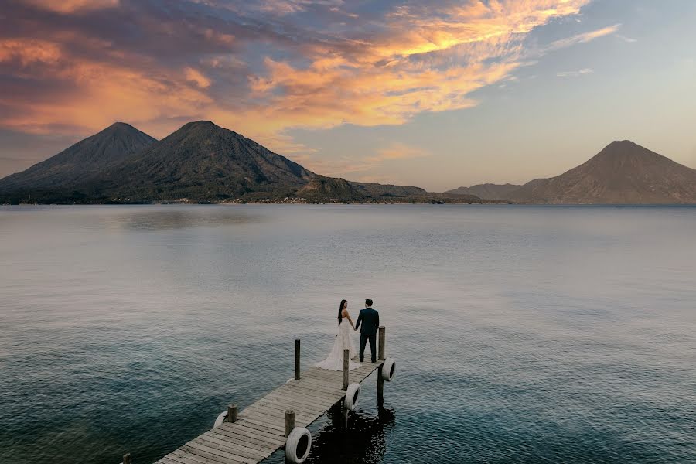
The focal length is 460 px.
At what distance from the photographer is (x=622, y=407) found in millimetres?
22734

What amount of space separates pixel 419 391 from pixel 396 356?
235 inches

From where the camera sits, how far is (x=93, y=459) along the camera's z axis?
58.4 ft

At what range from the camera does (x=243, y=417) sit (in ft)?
58.6

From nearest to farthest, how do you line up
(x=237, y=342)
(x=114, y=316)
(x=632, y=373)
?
1. (x=632, y=373)
2. (x=237, y=342)
3. (x=114, y=316)

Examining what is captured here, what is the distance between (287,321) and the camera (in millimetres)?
39938

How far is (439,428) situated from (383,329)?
20.4ft

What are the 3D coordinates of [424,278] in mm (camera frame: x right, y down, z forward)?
(10666, 6485, 64125)

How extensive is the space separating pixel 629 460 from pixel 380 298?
33488 mm

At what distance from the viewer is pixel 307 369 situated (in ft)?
84.0

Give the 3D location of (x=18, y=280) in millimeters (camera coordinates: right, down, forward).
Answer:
(-42123, 6187, 59219)

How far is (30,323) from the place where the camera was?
122 ft

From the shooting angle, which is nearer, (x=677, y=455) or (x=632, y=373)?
(x=677, y=455)

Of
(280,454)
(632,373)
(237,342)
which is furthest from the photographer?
(237,342)

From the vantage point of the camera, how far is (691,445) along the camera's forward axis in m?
19.2

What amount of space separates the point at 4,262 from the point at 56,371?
207 ft

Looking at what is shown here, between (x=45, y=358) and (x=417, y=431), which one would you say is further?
(x=45, y=358)

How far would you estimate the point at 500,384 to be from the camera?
2564 centimetres

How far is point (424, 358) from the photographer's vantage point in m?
30.2

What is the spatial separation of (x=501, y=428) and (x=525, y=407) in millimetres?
2796

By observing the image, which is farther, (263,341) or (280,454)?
(263,341)

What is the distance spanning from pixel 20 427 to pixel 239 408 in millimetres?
9226

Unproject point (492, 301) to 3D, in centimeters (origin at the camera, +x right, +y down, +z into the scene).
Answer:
(1545, 742, 4956)
